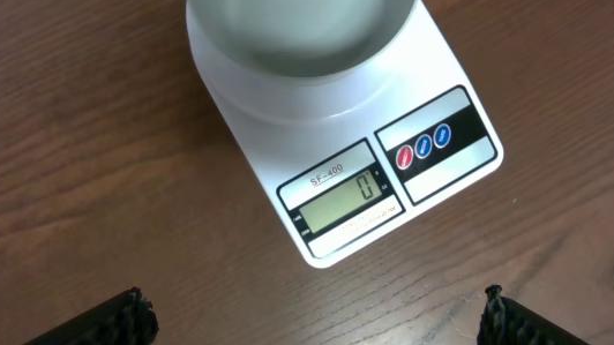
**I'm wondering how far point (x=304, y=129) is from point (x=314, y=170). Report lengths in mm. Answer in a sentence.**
The vector from point (x=314, y=170) to point (x=304, y=129) has a length of 27 millimeters.

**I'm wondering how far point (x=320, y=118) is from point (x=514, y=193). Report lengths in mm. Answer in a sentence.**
The vector from point (x=514, y=193) to point (x=320, y=118) has a length of 148 millimeters.

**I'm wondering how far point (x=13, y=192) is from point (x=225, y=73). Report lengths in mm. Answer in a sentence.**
The vector from point (x=225, y=73) to point (x=13, y=192) has a length of 179 millimeters.

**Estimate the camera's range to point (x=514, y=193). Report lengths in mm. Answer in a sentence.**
The estimated depth of point (x=514, y=193) from the camera is 258 millimeters.

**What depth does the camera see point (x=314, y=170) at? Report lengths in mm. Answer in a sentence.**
The distance between the lens and point (x=314, y=170) is 241 millimeters.

